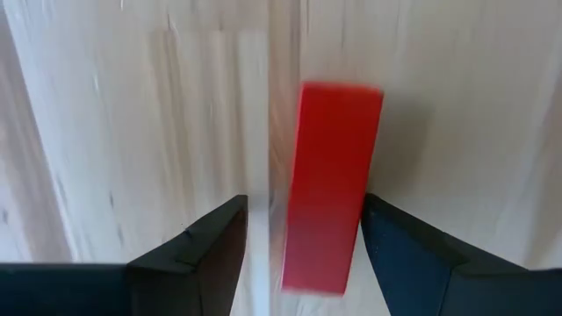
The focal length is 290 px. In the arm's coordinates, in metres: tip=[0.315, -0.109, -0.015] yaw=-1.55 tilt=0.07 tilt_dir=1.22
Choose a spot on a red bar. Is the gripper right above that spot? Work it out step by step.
Red bar: at (329, 183)
Spot straight below the gripper: (309, 210)
Gap right in the image ≈ 0.005 m
Gap up in the image ≈ 0.018 m
Image right, in the arm's axes = (cos(yaw), sin(yaw)) = (cos(-1.55), sin(-1.55)) = (0.021, -1.000)
Image up, in the arm's axes = (-sin(yaw), cos(yaw)) = (1.000, 0.021)
Move = gap right × image right + gap up × image up = 0.005 × (0.021, -1.000) + 0.018 × (1.000, 0.021) = (0.018, -0.005) m
Target = tip + move = (0.315, -0.109) + (0.018, -0.005) = (0.333, -0.114) m
Distance to move = √(0.018² + (-0.005)²) = 0.019 m
Lined up (within 0.02 m)? 0.019 < 0.02, so yes
